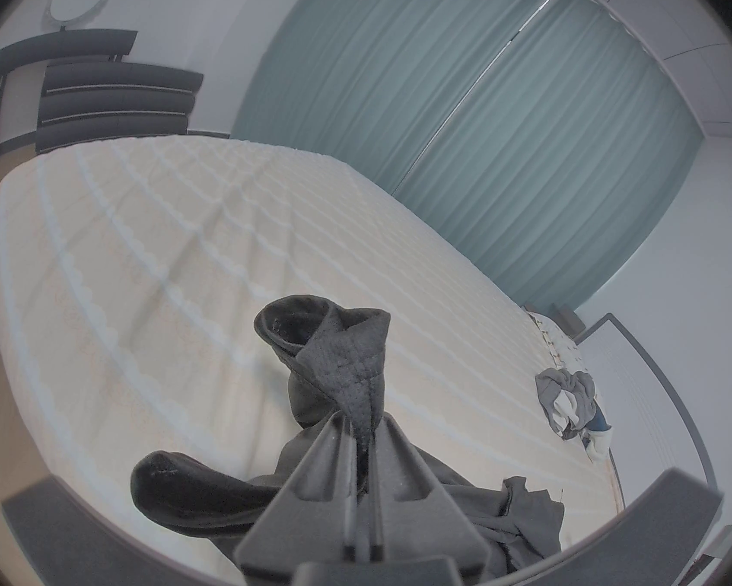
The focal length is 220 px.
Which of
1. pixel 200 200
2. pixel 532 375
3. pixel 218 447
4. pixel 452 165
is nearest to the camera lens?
pixel 218 447

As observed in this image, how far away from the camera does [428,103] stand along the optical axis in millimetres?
1180

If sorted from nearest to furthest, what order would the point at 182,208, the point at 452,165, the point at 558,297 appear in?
1. the point at 182,208
2. the point at 452,165
3. the point at 558,297

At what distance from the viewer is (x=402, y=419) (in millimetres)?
233

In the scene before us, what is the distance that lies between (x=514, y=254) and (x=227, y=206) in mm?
1717

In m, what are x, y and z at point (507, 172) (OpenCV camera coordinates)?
(0.932, -0.795, 1.228)

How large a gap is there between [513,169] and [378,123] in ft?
3.14

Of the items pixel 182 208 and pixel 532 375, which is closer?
pixel 182 208

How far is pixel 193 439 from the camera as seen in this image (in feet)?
0.37

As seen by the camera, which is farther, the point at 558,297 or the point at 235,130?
the point at 235,130

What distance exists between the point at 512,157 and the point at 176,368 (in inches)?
70.26

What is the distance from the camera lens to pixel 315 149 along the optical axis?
5.042ft

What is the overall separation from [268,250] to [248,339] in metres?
0.15

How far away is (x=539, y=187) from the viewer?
119.0 cm

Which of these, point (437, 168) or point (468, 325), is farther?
point (437, 168)

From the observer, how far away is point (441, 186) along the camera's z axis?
1.40 meters

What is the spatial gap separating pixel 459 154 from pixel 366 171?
65.5 cm

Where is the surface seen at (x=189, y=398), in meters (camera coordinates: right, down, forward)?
(-0.132, 0.078, 0.130)

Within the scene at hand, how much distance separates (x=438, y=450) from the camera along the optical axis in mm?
226

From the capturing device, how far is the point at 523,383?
0.50 metres

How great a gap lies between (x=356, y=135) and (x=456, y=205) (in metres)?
0.86

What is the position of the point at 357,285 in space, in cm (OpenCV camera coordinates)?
(-1.4, -1.2, 36.7)

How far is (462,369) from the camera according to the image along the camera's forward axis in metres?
0.38
